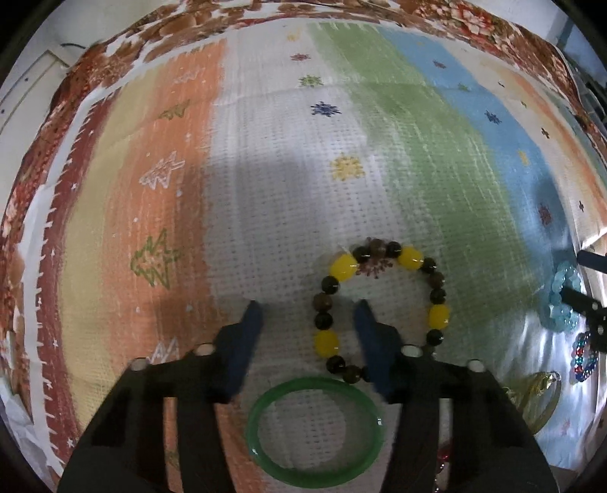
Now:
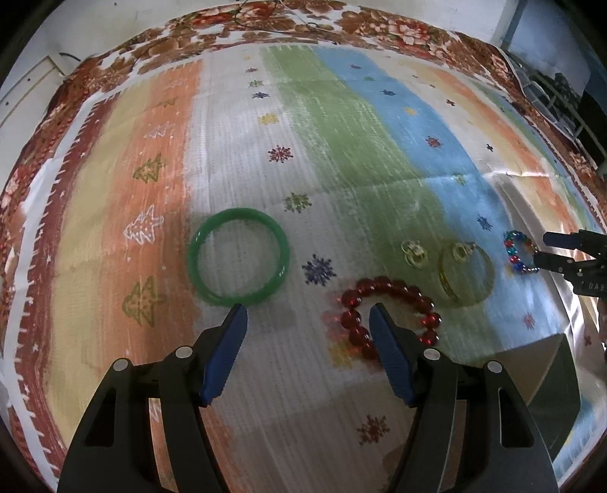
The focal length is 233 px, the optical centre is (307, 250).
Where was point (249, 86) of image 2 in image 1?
[300, 85]
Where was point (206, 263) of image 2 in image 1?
[269, 447]
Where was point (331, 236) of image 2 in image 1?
hidden
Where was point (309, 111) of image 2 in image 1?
[410, 153]
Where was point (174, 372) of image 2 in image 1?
on the gripper
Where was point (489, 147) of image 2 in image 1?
[581, 205]
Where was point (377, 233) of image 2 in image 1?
hidden
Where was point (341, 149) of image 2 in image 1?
[462, 249]
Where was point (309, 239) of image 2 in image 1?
hidden
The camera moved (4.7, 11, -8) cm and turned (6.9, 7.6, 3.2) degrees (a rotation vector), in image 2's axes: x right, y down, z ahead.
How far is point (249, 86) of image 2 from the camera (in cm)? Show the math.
Match in image 1: (300, 85)
Lens distortion: too large to triangulate
Estimated depth ≈ 26.3 cm
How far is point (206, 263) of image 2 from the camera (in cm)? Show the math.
Match in image 1: (269, 447)
Lens distortion: too large to triangulate
Estimated depth ≈ 15.6 cm
